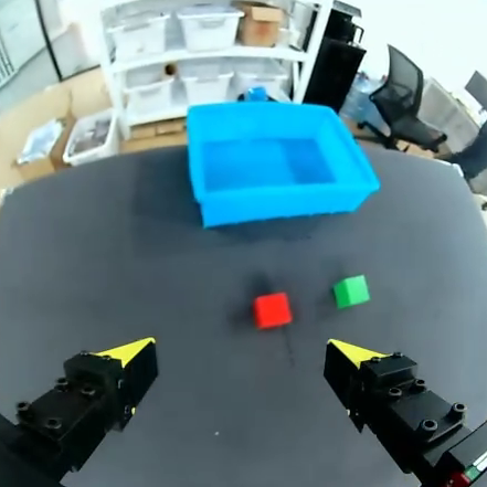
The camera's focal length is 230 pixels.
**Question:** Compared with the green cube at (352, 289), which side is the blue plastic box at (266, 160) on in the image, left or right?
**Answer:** left

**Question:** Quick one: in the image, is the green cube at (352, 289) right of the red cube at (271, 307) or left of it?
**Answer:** right

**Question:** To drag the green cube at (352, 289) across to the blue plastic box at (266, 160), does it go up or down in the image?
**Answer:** up

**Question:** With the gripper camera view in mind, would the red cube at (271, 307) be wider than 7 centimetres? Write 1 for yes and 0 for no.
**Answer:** 0

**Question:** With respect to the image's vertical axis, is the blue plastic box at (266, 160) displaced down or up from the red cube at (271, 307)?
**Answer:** up

